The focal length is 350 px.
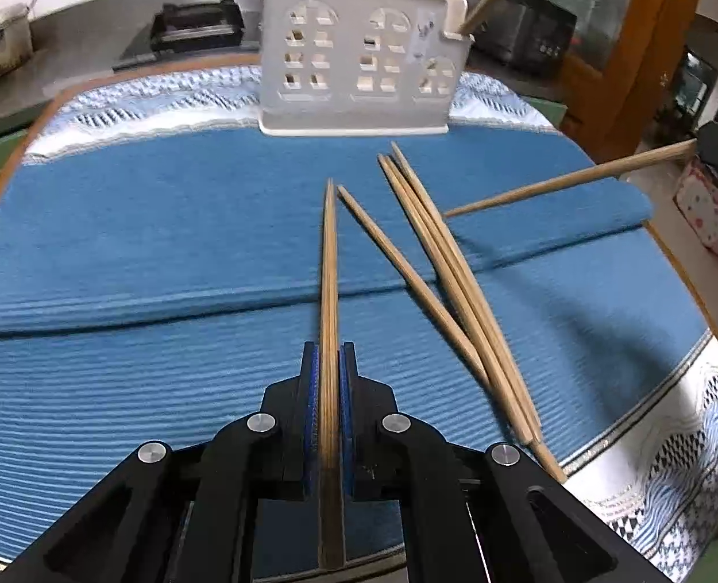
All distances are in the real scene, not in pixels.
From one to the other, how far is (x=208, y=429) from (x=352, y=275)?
11.5cm

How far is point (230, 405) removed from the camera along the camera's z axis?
0.156 meters

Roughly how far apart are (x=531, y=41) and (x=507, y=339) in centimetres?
84.8

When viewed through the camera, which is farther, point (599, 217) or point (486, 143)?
point (486, 143)

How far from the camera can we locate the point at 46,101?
0.344 metres

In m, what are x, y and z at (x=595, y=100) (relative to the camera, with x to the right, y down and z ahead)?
(0.677, -0.507, 0.716)

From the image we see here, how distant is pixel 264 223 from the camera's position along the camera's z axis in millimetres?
217

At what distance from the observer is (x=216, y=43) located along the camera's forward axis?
513 millimetres

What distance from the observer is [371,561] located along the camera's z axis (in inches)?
4.87

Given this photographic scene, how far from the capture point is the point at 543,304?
227 mm

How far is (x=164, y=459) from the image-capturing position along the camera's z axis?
0.204ft

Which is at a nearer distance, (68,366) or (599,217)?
(68,366)

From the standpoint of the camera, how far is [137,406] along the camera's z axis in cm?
14.3

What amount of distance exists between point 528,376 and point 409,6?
0.277 m

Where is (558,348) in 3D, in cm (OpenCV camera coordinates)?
(13.2, 4.0, 20.7)

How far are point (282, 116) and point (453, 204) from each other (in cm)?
16.0

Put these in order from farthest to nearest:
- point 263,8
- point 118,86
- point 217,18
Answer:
point 217,18
point 118,86
point 263,8

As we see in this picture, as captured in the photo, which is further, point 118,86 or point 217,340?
point 118,86

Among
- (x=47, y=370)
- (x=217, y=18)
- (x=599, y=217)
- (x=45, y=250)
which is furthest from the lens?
(x=217, y=18)

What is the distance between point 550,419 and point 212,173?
0.283 meters

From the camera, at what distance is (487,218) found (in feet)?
0.845

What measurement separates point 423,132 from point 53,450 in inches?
15.14

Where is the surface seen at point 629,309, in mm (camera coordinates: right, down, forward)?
(235, 21, 241)
